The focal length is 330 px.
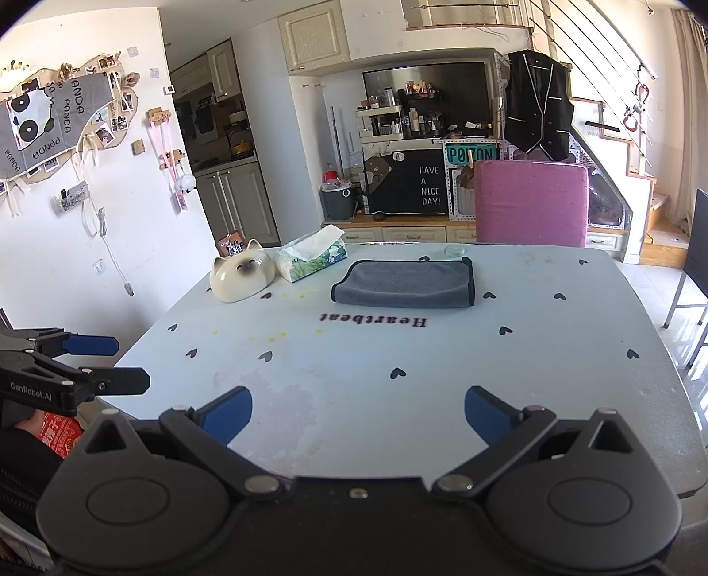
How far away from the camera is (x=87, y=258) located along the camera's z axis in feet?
2.953

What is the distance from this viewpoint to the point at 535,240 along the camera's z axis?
6.071ft

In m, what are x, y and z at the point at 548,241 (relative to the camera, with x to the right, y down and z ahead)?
(1.193, -0.417, 1.829)

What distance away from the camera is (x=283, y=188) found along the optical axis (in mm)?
2477

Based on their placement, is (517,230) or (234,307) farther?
(517,230)

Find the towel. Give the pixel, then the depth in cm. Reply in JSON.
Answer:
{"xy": [405, 284], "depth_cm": 71.4}

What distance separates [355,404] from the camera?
481mm

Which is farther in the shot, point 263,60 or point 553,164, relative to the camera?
point 263,60

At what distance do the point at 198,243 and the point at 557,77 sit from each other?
88.92 inches

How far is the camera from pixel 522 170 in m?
1.677

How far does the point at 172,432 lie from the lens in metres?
0.071

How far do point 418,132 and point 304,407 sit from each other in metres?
2.118

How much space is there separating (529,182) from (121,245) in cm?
212.8

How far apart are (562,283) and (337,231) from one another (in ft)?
1.856

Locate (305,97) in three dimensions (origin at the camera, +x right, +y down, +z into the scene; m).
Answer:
(-0.427, -1.606, 2.135)

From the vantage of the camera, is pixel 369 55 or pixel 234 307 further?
pixel 369 55

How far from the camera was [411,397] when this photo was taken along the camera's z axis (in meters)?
0.473

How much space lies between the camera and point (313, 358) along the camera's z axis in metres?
0.578
